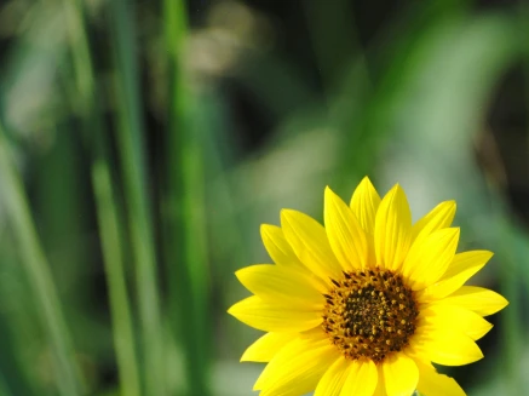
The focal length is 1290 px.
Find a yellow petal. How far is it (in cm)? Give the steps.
Pixel: (275, 315)
Endpoints: (229, 309), (320, 320)
Apparent size = sqrt((320 - 229)**2 + (320 - 309)**2) = 92 px
Physical size ~ 2.6 cm
Distance = focal length * physical size / apparent size = 1290 * 2.6 / 92 = 36.5 cm
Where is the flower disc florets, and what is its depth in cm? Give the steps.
Pixel: (369, 314)
Endpoints: (325, 331), (414, 297)
Apparent size = sqrt((414 - 325)**2 + (331 - 297)**2) = 95 px
Physical size ~ 2.7 cm
Distance = focal length * physical size / apparent size = 1290 * 2.7 / 95 = 36.7 cm
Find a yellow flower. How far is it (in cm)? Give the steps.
Pixel: (364, 309)
Endpoints: (243, 360), (490, 256)
Apparent size = sqrt((490 - 243)**2 + (360 - 256)**2) = 268 px
Physical size ~ 7.5 cm
Distance = focal length * physical size / apparent size = 1290 * 7.5 / 268 = 36.1 cm
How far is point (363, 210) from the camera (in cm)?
36.2
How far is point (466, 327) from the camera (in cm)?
34.2
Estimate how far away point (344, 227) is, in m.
0.365
